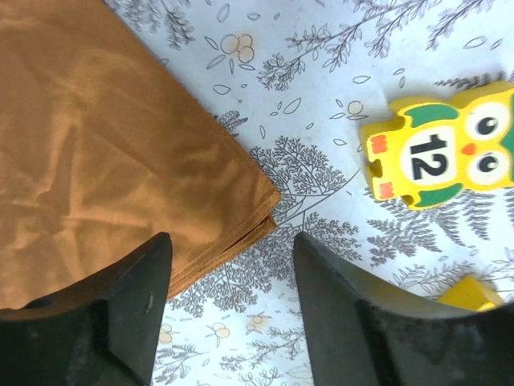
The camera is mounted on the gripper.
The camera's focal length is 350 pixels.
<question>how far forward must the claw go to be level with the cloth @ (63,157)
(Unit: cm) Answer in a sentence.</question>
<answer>To be level with the cloth @ (63,157), the gripper must still advance 7.6 centimeters.</answer>
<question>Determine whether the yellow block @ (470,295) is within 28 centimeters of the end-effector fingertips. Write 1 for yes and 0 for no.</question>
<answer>1</answer>
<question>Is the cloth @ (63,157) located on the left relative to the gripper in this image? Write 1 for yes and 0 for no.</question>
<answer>1</answer>
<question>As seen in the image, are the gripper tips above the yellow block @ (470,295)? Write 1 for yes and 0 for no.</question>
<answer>1.</answer>
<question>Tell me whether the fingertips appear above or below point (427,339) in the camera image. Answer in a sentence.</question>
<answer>In the camera image, the fingertips are above point (427,339).</answer>
